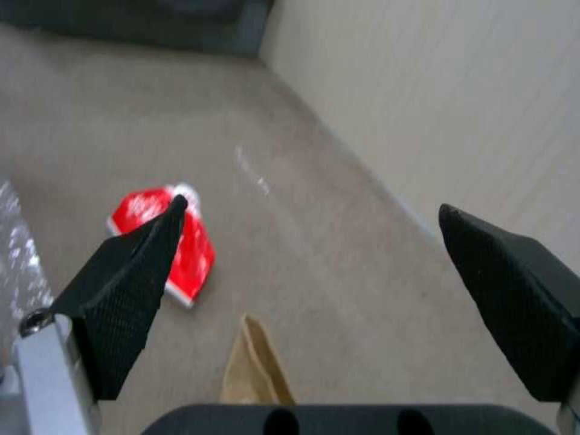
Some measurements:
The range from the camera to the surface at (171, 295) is 38.3cm.
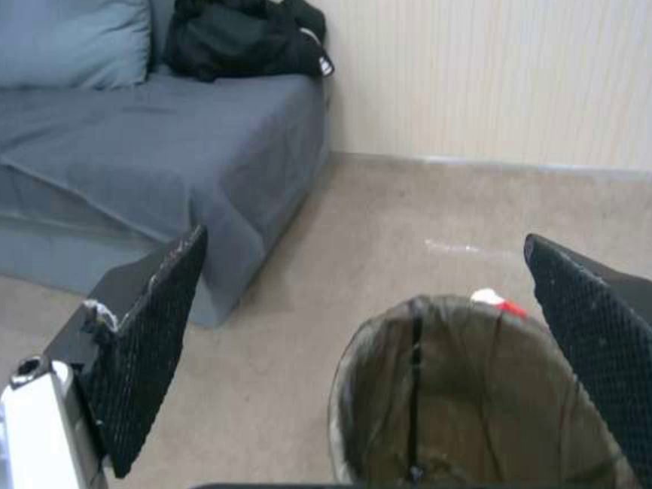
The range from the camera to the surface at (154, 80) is 116.1cm.
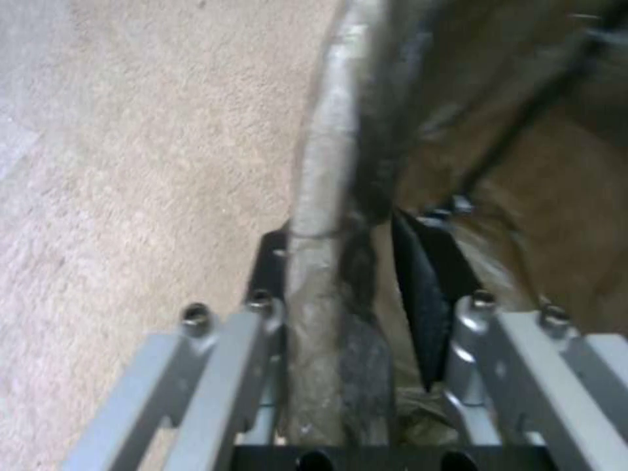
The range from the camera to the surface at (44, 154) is 32.1cm.
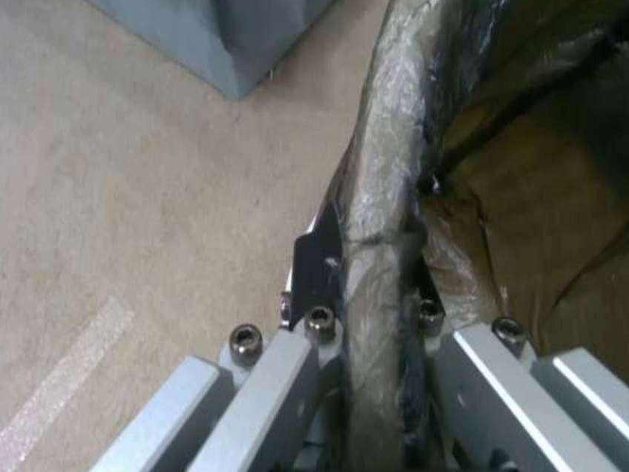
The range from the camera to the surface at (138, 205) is 58.0cm.
